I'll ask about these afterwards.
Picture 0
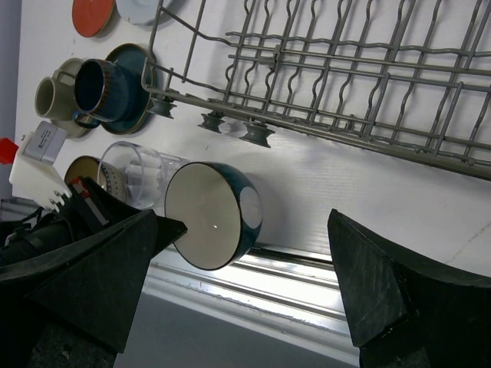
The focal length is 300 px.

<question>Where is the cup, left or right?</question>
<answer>Left</answer>
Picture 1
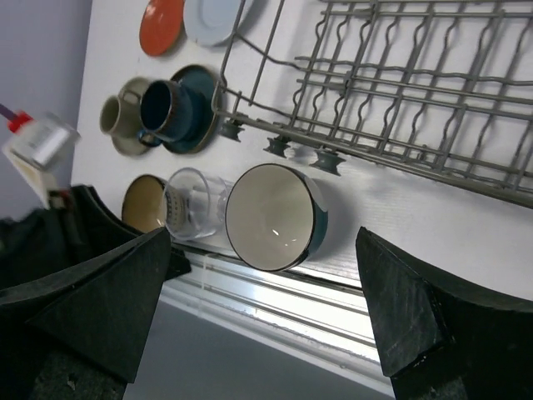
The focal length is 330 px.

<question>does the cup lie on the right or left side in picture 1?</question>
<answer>Left</answer>
